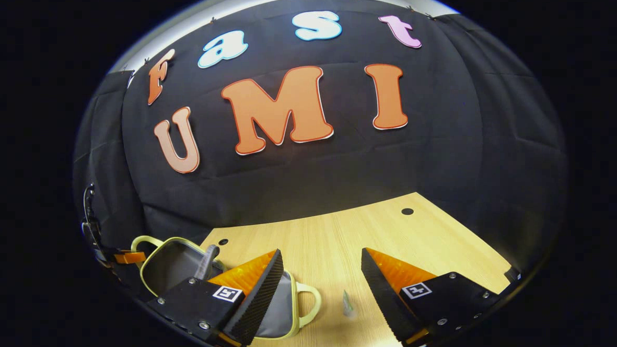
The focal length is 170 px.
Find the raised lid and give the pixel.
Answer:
[172,257]

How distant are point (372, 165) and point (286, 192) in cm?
38.7

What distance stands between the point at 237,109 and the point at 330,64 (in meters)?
0.39

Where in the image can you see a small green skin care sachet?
(347, 305)

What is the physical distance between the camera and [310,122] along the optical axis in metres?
0.58

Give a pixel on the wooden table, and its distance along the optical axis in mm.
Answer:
(358,236), 566 mm

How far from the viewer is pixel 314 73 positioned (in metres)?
0.50

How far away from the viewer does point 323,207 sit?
0.76 metres

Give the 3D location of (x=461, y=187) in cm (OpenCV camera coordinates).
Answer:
(82.2, 8.0, 63.2)

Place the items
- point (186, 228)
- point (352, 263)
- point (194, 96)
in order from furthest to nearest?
point (186, 228) → point (194, 96) → point (352, 263)

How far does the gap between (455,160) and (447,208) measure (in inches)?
12.37

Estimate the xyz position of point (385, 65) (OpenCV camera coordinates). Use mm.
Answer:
(292, -485, 482)

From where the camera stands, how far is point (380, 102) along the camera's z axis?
0.56 metres

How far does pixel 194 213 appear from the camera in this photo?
2.458 feet

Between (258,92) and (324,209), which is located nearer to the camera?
(258,92)

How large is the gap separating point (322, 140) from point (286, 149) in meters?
0.14

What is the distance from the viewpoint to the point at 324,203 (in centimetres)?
75.0

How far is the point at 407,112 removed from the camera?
0.57 meters

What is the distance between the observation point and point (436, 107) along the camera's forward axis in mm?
554

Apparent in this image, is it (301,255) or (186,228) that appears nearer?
(301,255)
